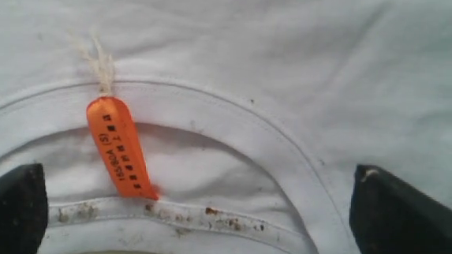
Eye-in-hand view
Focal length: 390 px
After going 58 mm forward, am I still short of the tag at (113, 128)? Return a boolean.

False

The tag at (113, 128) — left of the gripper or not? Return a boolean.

True

